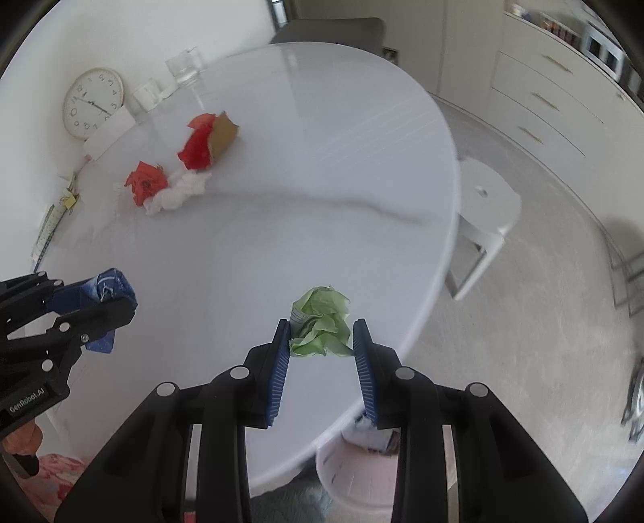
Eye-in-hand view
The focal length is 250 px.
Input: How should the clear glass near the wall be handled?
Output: Grip it gently and keep it steady, since it could break if squeezed or dropped.
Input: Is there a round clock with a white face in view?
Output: Yes, there is.
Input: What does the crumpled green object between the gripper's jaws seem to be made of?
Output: It seems to be made of thin, crumpled paper.
Input: Which is closer to the camera if you compare the crumpled green paper ball at (322, 322) and the white stool at (483, 201)?
Output: crumpled green paper ball
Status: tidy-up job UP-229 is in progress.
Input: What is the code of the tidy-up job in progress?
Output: The tidy-up job's code is UP-229.
